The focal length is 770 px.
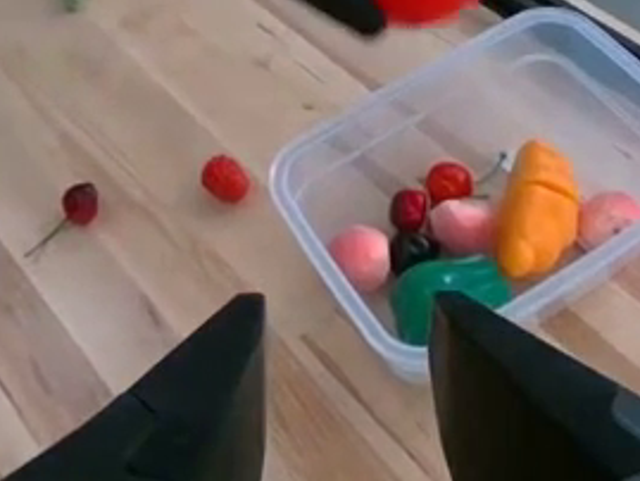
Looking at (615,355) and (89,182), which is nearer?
(615,355)

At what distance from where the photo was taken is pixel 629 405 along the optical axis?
73 millimetres

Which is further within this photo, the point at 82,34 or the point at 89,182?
the point at 82,34

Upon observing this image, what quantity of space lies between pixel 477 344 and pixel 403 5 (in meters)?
0.188

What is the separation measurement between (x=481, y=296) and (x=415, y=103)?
0.097 metres

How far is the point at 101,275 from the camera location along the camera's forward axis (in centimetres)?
42.7

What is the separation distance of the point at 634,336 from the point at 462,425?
32.0 centimetres

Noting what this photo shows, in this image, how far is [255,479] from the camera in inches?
3.69

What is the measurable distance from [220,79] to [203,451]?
0.442m

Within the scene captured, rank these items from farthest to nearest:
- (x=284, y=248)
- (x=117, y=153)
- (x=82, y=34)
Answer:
(x=82, y=34), (x=117, y=153), (x=284, y=248)

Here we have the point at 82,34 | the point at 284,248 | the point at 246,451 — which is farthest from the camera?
the point at 82,34

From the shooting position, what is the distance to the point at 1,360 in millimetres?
409

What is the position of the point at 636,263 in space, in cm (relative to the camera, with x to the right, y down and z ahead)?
(16.0, 1.1, 39.9)

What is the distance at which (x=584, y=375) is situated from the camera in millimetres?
80

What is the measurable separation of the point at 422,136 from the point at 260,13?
150mm

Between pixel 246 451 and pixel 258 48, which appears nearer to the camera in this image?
pixel 246 451

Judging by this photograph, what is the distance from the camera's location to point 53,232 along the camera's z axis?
44.5 centimetres

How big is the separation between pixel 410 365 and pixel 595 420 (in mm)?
247

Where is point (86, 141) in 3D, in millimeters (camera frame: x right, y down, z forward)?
(-146, -62, 474)

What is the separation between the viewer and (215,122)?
1.543 feet

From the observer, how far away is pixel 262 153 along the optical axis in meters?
0.455

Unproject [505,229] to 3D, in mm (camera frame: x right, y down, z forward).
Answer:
(88, -6, 373)

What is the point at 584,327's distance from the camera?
38.6cm
